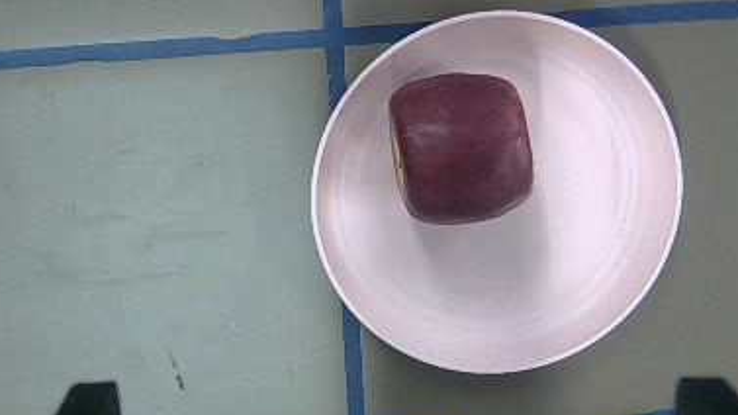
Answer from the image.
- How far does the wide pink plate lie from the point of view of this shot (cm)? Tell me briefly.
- 50.8 cm.
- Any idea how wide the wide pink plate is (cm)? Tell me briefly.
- Approximately 19.6 cm.
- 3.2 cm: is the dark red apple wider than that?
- yes
